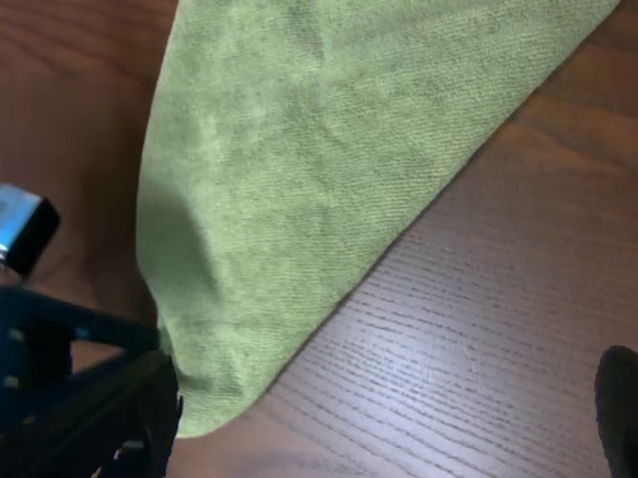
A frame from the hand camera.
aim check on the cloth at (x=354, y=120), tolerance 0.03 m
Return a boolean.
True

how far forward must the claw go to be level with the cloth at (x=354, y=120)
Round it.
18 cm

